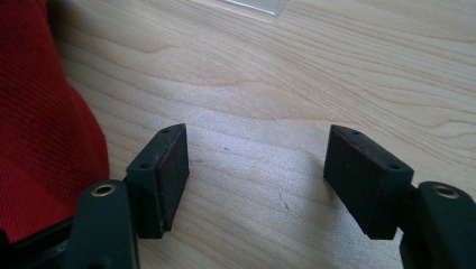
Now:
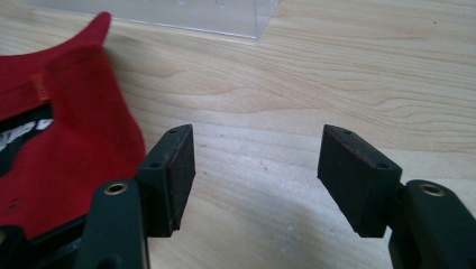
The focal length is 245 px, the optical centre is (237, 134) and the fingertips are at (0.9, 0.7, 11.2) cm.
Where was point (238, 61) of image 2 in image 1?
[250, 42]
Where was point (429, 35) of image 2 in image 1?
out of view
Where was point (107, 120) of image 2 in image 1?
[58, 108]
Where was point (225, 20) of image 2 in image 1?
out of view
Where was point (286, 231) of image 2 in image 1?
out of view
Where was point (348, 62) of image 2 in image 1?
[394, 63]
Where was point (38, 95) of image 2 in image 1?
out of view
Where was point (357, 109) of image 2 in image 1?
[408, 130]
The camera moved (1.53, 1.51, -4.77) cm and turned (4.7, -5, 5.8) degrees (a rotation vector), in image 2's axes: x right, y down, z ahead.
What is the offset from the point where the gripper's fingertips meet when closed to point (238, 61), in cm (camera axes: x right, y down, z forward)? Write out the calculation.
Same point in image 1: (250, 42)
Lens distortion: small
With the camera's turn undone = (250, 42) rotated by (-4.7, 5, -5.8) degrees = (263, 62)
Parallax in x = 263 - 238 = 25 px
Pixels from centre = 263 - 237 = 26 px
Depth = (focal length × move right - pixels from centre × move ahead) / parallax = (245 × 1.53 - 26 × (-4.77)) / 25 = (374.85 - (-124.02)) / 25 = 498.87 / 25 = 20.0 cm
Right of the camera = (x - centre x) × depth / focal length = (238 - 237) × 20.0 / 245 = 0.1 cm
Down from the camera = (y - centre y) × depth / focal length = (61 - 134) × 20.0 / 245 = -6.0 cm
From the fingertips = (right, down, depth) - fingertips = (0.1, -6.0, 20.0) - (0.9, 0.7, 11.2) = (-0.8, -6.7, 8.8) cm
Between the fingers? no
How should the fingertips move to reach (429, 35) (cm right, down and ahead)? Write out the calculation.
Same point in image 1: out of view, so can't triangulate
Estimated depth ≈ 18.8 cm
Right of the camera ≈ 14.9 cm
Down from the camera ≈ -7.7 cm
From the fingertips = (right, down, depth) - fingertips = (14.9, -7.7, 18.8) - (0.9, 0.7, 11.2) = (14.0, -8.4, 7.6) cm
Between the fingers? no
